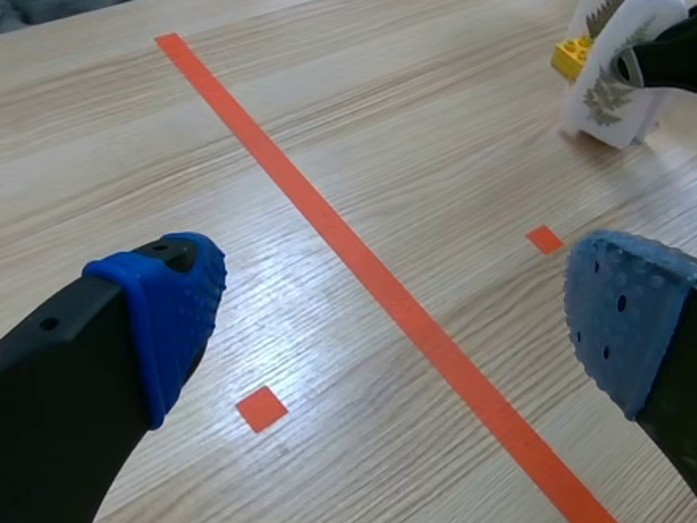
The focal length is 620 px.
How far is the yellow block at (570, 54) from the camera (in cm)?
53.8
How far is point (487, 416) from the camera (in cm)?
33.0
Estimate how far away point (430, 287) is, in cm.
38.1
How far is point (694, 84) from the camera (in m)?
0.38
